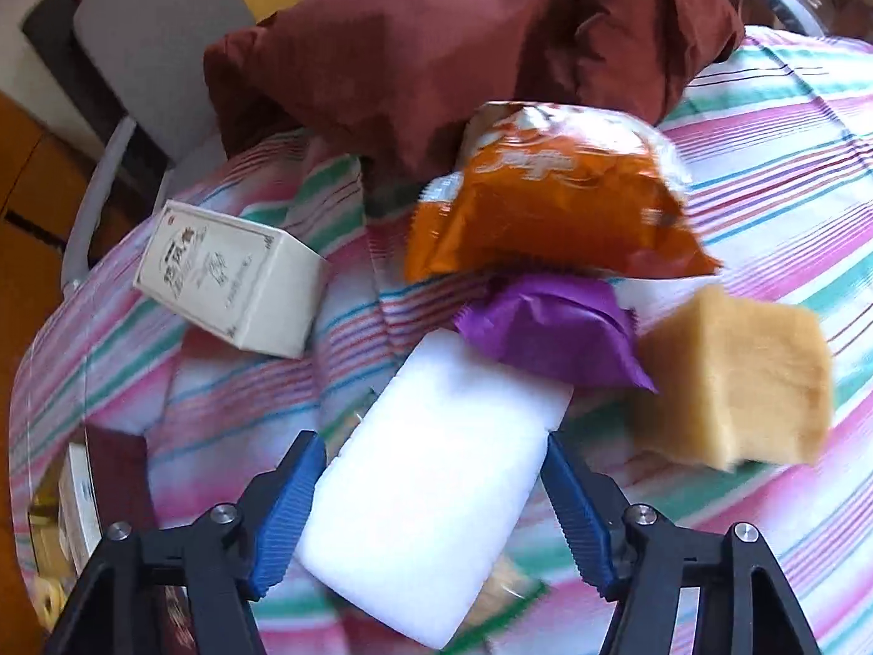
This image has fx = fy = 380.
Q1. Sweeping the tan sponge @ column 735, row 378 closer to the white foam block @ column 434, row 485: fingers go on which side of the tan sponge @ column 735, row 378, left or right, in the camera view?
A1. right

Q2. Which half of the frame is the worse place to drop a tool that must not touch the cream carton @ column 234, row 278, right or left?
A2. left

